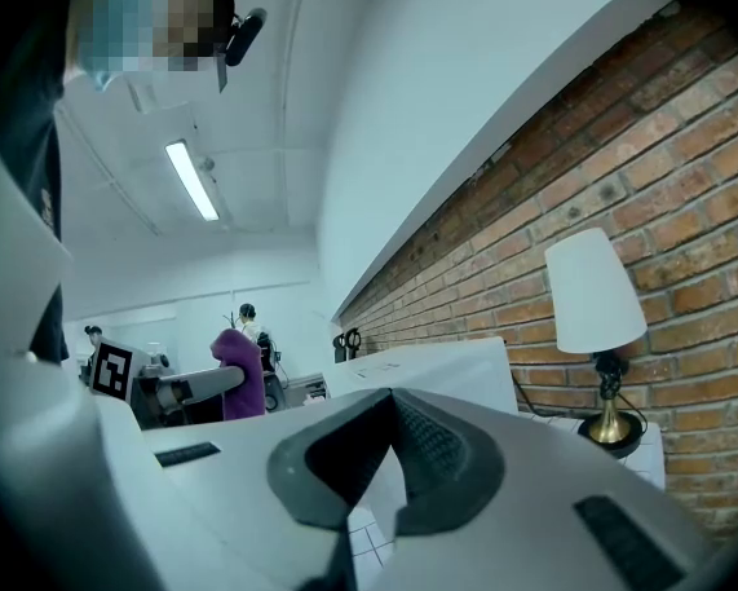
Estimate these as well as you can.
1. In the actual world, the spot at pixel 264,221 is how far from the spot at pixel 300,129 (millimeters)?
Best guess: 1730 mm.
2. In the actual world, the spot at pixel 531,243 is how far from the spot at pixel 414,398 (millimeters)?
Best guess: 496 mm.
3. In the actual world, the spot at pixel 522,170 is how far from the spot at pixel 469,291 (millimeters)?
Best guess: 391 mm.
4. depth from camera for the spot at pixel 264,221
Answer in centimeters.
Approximately 290.4 cm.
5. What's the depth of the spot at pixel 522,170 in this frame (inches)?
Maybe 13.6 in.
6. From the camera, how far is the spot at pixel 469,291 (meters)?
0.591 m from the camera.
